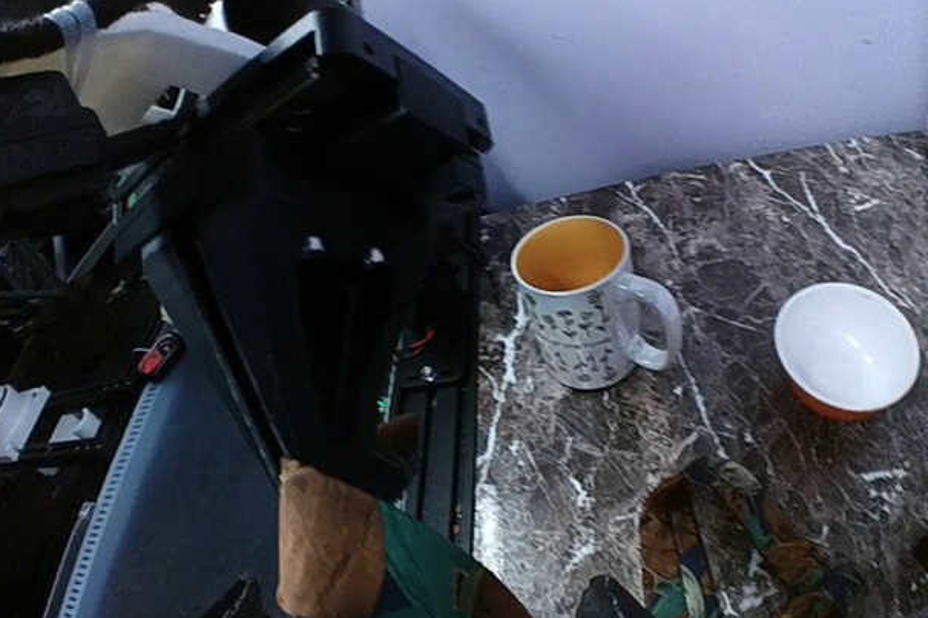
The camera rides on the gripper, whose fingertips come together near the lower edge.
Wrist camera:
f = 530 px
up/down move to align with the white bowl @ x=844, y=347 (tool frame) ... 5.7 centimetres down
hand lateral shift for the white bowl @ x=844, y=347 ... 33.1 centimetres to the right
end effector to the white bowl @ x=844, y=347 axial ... 22.8 centimetres
